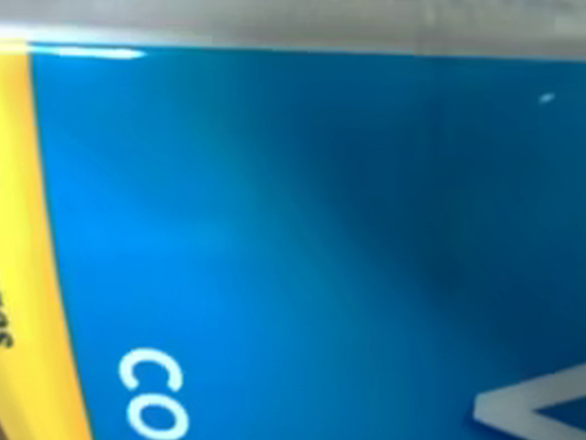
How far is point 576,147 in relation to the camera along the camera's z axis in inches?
1.59

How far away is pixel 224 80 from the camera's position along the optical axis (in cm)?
4.2

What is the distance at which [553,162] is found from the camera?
0.041 meters

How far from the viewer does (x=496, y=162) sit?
42 millimetres

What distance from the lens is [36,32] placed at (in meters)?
0.044

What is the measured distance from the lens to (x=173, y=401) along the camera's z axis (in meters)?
0.056

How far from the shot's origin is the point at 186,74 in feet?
0.139

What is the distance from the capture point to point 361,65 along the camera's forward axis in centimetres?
4.0
